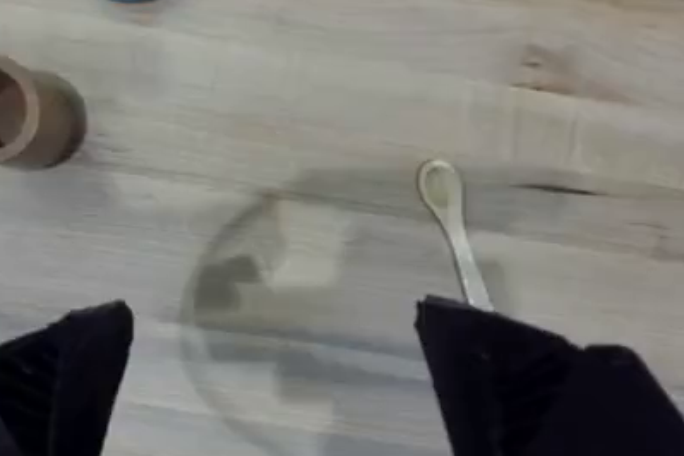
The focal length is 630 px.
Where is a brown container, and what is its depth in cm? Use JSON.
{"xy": [9, 108], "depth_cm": 39.3}
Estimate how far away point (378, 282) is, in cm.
40.1
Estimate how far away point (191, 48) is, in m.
0.39
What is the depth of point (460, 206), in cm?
39.4
